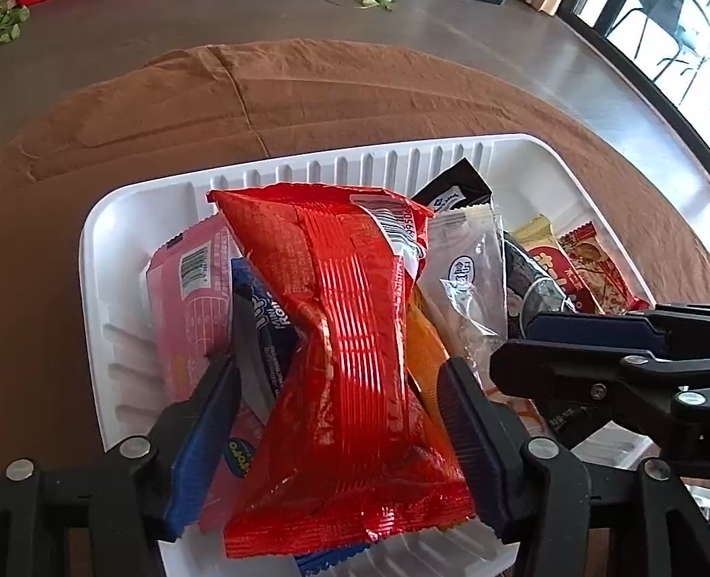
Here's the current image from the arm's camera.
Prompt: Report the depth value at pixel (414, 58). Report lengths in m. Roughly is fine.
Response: 0.32 m

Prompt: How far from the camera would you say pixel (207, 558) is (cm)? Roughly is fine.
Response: 12 cm

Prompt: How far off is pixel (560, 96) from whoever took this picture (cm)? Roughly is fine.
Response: 137 cm

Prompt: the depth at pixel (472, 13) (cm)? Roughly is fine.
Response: 156 cm

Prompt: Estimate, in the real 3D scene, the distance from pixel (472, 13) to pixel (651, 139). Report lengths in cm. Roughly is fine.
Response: 102 cm

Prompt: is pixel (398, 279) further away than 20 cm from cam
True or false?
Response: False

